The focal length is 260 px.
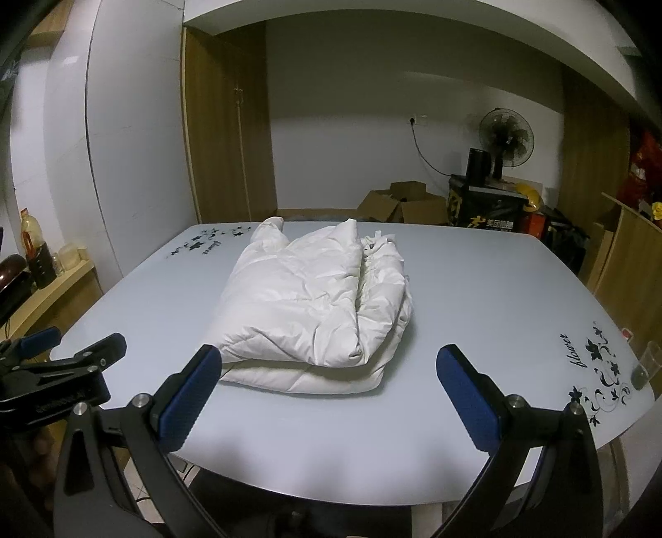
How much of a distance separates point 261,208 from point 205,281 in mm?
1320

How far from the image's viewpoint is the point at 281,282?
35.1 centimetres

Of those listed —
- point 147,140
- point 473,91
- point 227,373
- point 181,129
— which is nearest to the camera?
point 227,373

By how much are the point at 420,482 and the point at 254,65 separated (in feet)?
6.983

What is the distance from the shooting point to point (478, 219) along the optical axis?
1.476m

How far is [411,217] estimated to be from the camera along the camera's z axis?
1.435 meters

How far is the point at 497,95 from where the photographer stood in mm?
1277

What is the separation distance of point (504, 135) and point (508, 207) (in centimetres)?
51.2

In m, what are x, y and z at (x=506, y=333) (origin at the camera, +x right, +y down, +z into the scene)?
(0.306, 0.104, 0.364)

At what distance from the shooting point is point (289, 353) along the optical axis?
0.274m

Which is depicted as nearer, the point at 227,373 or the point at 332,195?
the point at 227,373

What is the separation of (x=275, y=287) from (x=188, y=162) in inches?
37.07

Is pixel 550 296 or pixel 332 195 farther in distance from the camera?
pixel 332 195

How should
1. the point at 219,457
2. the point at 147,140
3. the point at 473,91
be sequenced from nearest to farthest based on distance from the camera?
the point at 219,457 < the point at 147,140 < the point at 473,91

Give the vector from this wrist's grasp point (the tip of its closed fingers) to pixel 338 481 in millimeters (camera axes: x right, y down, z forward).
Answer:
(3, 176, 66)

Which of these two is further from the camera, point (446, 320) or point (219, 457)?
point (446, 320)

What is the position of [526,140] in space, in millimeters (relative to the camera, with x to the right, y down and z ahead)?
(1308, -913, 1147)

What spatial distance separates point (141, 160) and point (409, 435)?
1.034 meters

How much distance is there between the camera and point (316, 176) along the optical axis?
1918 millimetres

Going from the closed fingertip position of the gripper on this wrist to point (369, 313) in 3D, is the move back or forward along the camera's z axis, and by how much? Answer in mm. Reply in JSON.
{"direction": "forward", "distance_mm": 167}

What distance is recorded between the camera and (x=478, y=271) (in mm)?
539

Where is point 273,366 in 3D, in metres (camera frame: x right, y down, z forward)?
(-0.080, 0.120, 0.310)

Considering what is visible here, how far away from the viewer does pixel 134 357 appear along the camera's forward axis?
342 millimetres

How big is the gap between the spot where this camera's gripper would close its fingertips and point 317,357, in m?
0.148

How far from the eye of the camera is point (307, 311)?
305mm

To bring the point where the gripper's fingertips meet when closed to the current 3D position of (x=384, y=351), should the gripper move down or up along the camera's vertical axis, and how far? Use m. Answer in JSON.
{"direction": "down", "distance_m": 0.058}

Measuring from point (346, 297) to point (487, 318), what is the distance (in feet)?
0.941
